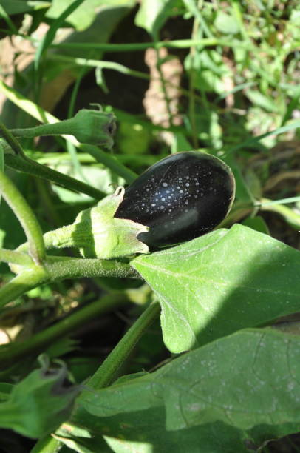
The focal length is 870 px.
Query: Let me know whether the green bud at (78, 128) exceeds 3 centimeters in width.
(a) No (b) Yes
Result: a
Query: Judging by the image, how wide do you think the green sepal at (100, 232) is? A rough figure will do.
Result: 3 centimeters
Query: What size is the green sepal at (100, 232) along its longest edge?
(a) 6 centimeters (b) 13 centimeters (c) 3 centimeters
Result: a
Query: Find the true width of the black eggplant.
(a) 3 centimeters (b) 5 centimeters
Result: b
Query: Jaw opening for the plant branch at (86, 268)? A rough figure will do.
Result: 1 centimeter
